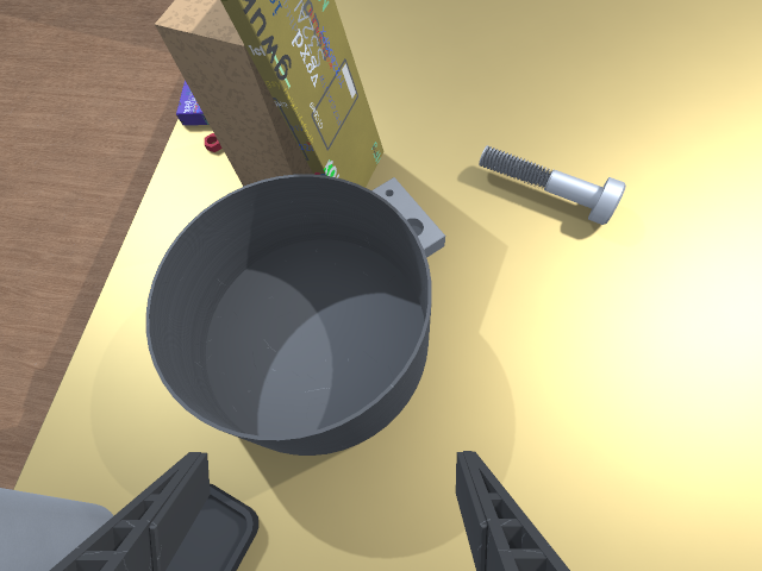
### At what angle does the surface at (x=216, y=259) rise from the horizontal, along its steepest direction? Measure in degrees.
90

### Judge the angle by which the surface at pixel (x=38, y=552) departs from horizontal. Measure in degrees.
85

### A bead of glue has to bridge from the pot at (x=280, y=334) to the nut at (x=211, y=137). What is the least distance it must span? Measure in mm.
108

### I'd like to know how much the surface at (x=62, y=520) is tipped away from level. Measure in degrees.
85

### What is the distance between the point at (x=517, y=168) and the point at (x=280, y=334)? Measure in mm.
198

